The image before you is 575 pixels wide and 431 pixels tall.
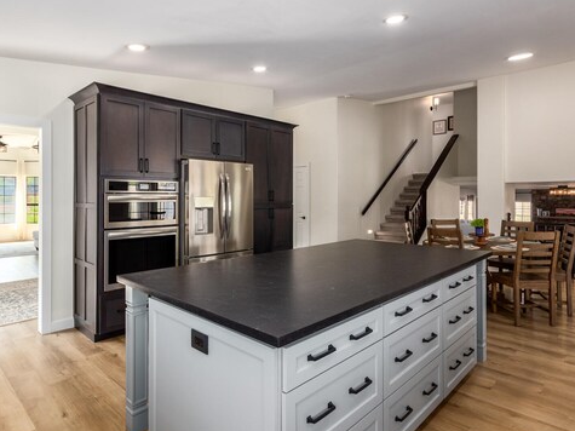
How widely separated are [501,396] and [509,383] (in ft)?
0.74

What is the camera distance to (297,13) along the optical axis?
3.14 metres

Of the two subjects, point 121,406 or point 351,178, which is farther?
point 351,178

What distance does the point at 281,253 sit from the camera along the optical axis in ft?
9.83

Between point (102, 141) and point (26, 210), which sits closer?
point (102, 141)

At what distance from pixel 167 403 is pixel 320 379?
2.61 feet

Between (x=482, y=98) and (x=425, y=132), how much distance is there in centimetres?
347

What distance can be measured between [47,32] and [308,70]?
2.81 metres

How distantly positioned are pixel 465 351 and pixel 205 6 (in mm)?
3157

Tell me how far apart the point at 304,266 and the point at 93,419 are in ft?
5.10

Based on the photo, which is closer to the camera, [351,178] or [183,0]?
[183,0]

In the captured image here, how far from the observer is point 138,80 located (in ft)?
15.0

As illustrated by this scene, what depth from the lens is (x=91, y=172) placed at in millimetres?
3723

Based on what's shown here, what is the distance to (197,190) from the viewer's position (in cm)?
417

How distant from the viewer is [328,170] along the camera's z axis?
6975 millimetres

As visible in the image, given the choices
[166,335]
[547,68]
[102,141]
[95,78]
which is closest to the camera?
[166,335]

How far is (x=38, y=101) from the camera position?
3.94 metres

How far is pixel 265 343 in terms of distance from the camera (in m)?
1.31

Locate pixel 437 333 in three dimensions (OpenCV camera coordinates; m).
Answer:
(0.89, 0.70, 2.38)

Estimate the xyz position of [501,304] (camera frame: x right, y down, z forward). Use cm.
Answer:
(248, 102, 463)

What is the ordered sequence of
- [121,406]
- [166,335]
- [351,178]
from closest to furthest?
[166,335]
[121,406]
[351,178]

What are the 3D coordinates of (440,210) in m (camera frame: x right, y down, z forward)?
(3.24, -0.13, 8.40)

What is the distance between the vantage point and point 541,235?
3973 millimetres
